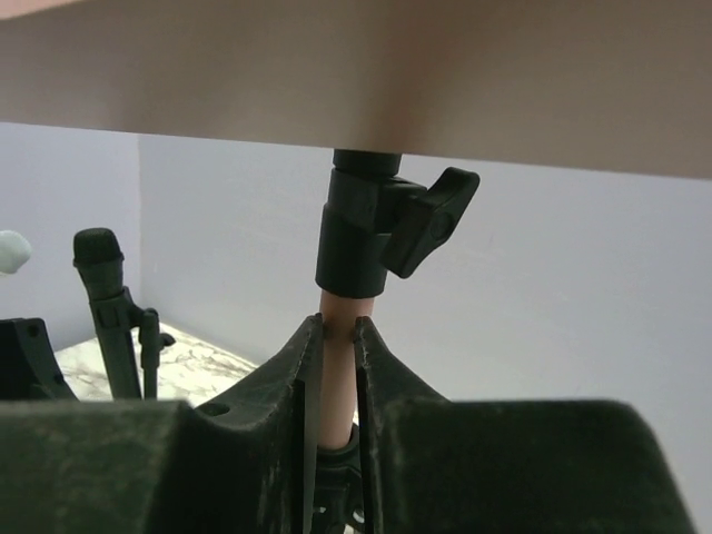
Prompt: The black clamp knob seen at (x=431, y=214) is not as close as the black microphone to which side edge of the photo, left or right? Format: JSON
Response: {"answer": "left"}

Prompt: Splitting the picture with one vertical line so the black clamp knob and the black microphone land on different sides, which side gets the black clamp knob: right or left? Format: JSON
Response: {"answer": "right"}

Prompt: By the rule that equal-sized things look smaller with distance, which of two equal-sized objects at these positions would seem largest, the black clamp knob or the black microphone? Format: JSON
Response: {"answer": "the black clamp knob"}

